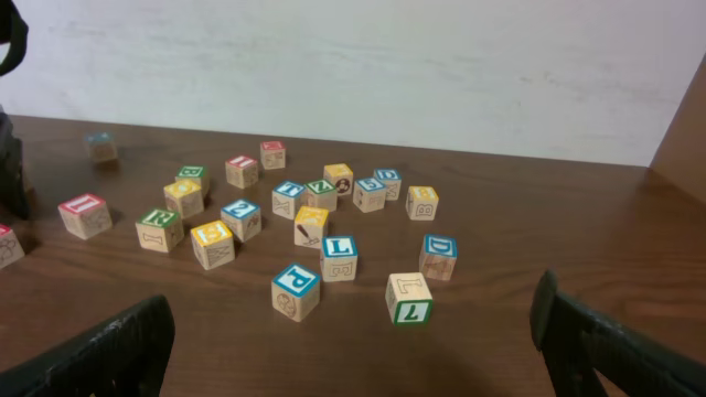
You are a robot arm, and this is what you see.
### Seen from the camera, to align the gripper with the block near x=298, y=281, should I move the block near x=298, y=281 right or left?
right

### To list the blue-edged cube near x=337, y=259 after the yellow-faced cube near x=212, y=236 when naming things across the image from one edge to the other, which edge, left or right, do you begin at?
left

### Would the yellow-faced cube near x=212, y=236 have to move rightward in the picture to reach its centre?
yes

